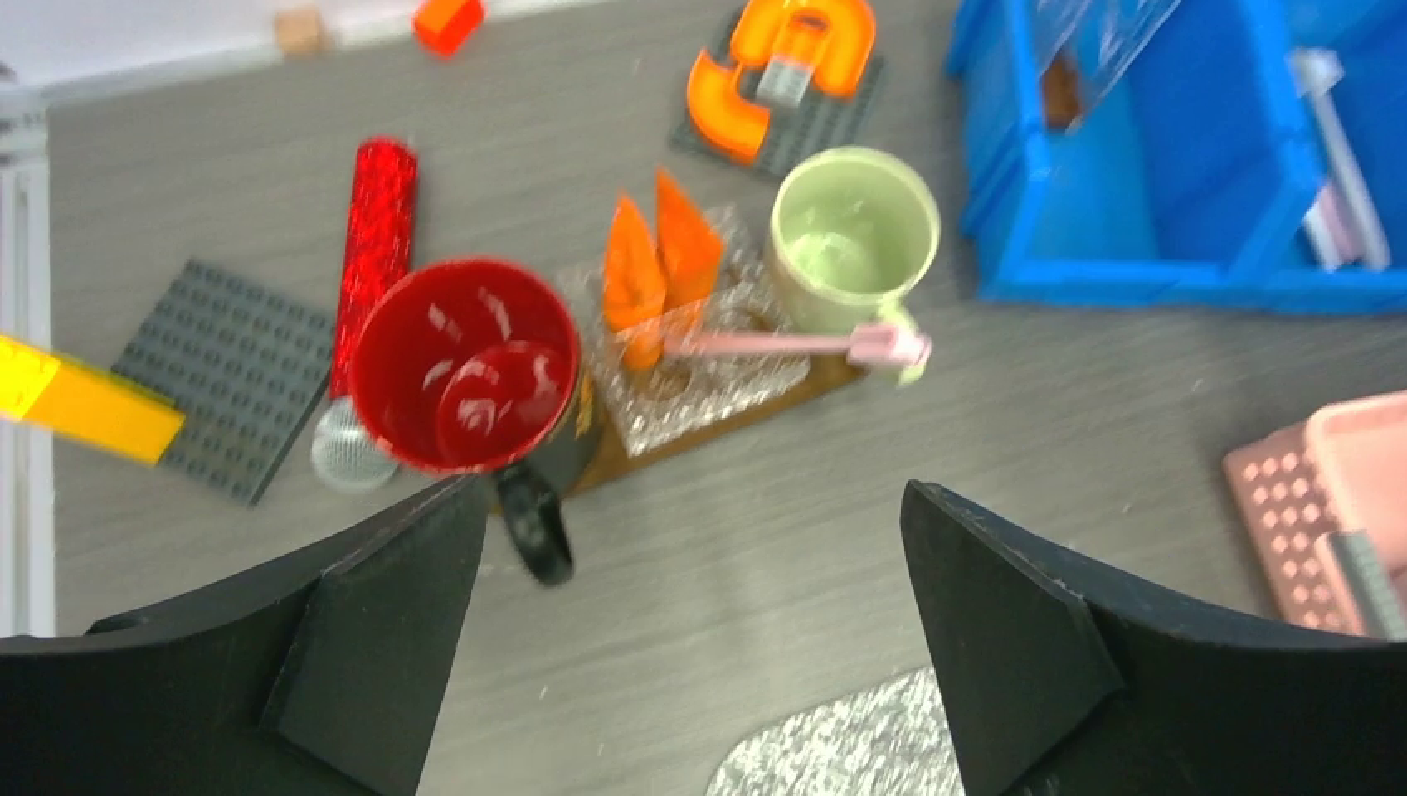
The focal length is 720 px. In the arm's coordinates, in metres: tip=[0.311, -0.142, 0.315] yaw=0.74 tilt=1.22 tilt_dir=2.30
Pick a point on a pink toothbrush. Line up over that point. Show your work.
Pink toothbrush: at (881, 344)
Going straight down, the gripper lands at: (683, 599)
Gap right in the image ≈ 0.080 m
Gap up in the image ≈ 0.089 m
Image right, in the arm's axes = (cos(yaw), sin(yaw)) = (cos(0.74), sin(0.74)) = (0.738, 0.674)
Image up, in the arm's axes = (-sin(yaw), cos(yaw)) = (-0.674, 0.738)
Move = gap right * image right + gap up * image up = 0.080 * (0.738, 0.674) + 0.089 * (-0.674, 0.738) = (-0.001, 0.120) m
Goal = tip + move = (0.311, -0.142) + (-0.001, 0.120) = (0.310, -0.022) m
Distance to move = sqrt((-0.001)^2 + 0.120^2) = 0.120 m
Already lined up (within 0.02 m)? 0.120 >= 0.02, so no
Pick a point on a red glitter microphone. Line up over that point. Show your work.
Red glitter microphone: at (384, 181)
Going straight down, the gripper lands at: (683, 599)
Gap right in the image ≈ -0.199 m
Gap up in the image ≈ 0.259 m
Image right, in the arm's axes = (cos(yaw), sin(yaw)) = (cos(0.74), sin(0.74)) = (0.738, 0.674)
Image up, in the arm's axes = (-sin(yaw), cos(yaw)) = (-0.674, 0.738)
Move = gap right * image right + gap up * image up = -0.199 * (0.738, 0.674) + 0.259 * (-0.674, 0.738) = (-0.321, 0.057) m
Goal = tip + move = (0.311, -0.142) + (-0.321, 0.057) = (-0.010, -0.085) m
Distance to move = sqrt((-0.321)^2 + 0.057^2) = 0.326 m
Already lined up (within 0.02 m)? 0.326 >= 0.02, so no
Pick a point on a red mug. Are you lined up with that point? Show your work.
Red mug: at (472, 315)
Going straight down, the gripper lands at: (683, 599)
Gap right in the image ≈ -0.114 m
Gap up in the image ≈ 0.138 m
Image right, in the arm's axes = (cos(yaw), sin(yaw)) = (cos(0.74), sin(0.74)) = (0.738, 0.674)
Image up, in the arm's axes = (-sin(yaw), cos(yaw)) = (-0.674, 0.738)
Move = gap right * image right + gap up * image up = -0.114 * (0.738, 0.674) + 0.138 * (-0.674, 0.738) = (-0.177, 0.025) m
Goal = tip + move = (0.311, -0.142) + (-0.177, 0.025) = (0.134, -0.117) m
Distance to move = sqrt((-0.177)^2 + 0.025^2) = 0.179 m
Lined up (within 0.02 m)? 0.179 >= 0.02, so no
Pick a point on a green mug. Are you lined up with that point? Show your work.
Green mug: at (851, 236)
Going straight down, the gripper lands at: (683, 599)
Gap right in the image ≈ 0.101 m
Gap up in the image ≈ 0.213 m
Image right, in the arm's axes = (cos(yaw), sin(yaw)) = (cos(0.74), sin(0.74)) = (0.738, 0.674)
Image up, in the arm's axes = (-sin(yaw), cos(yaw)) = (-0.674, 0.738)
Move = gap right * image right + gap up * image up = 0.101 * (0.738, 0.674) + 0.213 * (-0.674, 0.738) = (-0.069, 0.225) m
Goal = tip + move = (0.311, -0.142) + (-0.069, 0.225) = (0.242, 0.083) m
Distance to move = sqrt((-0.069)^2 + 0.225^2) = 0.235 m
Lined up (within 0.02 m)? 0.235 >= 0.02, so no
